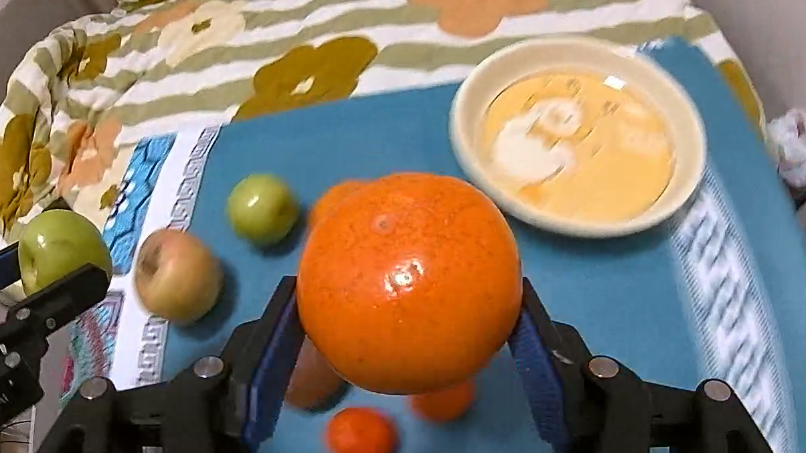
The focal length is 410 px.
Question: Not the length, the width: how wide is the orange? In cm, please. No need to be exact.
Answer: 5 centimetres

